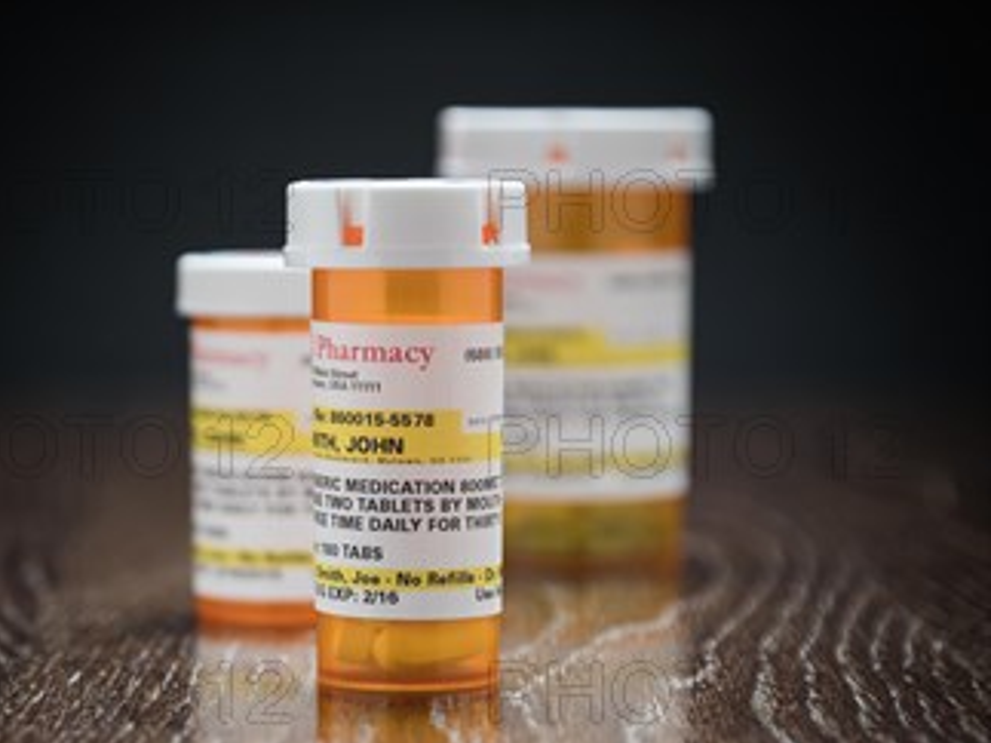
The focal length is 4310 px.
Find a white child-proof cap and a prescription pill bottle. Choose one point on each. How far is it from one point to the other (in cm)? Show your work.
White child-proof cap: pixel (578, 142), depth ≈ 76.5 cm
Prescription pill bottle: pixel (409, 428), depth ≈ 63.6 cm
Offset across the image ≈ 6.7 cm
Depth offset = 76.5 - 63.6 = 12.9 cm
Total distance = √(offset across the image² + depth offset²) = √(6.7² + 12.9²) = 14.5 cm
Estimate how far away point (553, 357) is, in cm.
77.1
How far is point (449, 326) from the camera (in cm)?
63.4
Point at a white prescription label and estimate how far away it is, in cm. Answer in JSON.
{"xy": [409, 471], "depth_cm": 63.7}
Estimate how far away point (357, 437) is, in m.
0.64
